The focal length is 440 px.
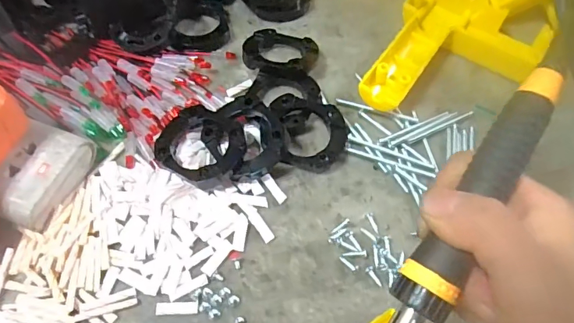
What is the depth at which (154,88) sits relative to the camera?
318mm

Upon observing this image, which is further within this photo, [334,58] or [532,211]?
[334,58]

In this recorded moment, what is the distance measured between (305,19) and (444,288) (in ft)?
0.923

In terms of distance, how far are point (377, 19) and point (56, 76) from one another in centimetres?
26.6

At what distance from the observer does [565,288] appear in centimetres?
15.5

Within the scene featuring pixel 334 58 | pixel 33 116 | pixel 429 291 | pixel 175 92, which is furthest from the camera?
pixel 334 58

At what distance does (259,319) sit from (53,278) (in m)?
0.119

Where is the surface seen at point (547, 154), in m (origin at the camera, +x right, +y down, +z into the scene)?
(0.190, -0.005, 0.322)

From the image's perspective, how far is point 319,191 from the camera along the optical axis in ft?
0.972

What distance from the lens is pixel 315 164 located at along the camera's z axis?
0.969 ft

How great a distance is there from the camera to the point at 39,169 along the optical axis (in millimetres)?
263

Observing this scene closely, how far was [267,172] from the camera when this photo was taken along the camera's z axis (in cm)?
29.5

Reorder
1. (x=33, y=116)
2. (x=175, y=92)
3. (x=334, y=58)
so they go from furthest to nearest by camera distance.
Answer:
(x=334, y=58), (x=175, y=92), (x=33, y=116)

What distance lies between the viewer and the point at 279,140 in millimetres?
286

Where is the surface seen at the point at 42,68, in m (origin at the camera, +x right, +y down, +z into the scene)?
(-0.176, -0.067, 0.318)

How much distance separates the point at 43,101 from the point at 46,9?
0.375 ft

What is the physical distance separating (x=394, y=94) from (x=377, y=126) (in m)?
0.026

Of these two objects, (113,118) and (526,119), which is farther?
(113,118)

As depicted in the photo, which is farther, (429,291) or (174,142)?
(174,142)

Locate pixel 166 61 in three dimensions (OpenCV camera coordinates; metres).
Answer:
(-0.091, -0.076, 0.336)

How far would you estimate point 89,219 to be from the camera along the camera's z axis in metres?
0.270

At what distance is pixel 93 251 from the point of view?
260mm

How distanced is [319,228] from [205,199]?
0.245 ft
